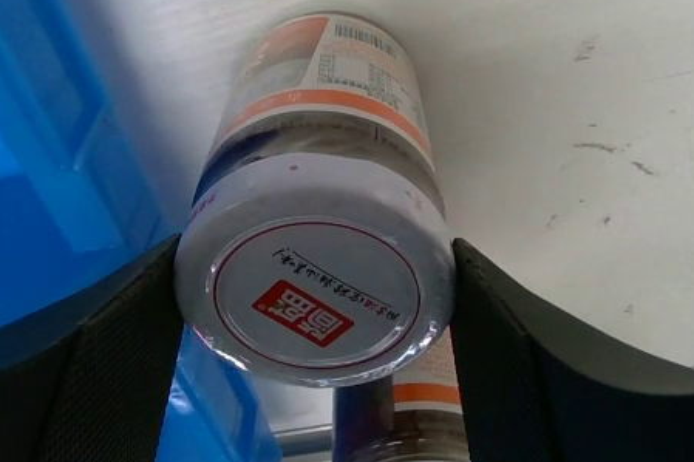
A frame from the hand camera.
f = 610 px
The length of the small red square sticker seen at (285, 303) is what, in m? A rough figure will do. 0.02 m
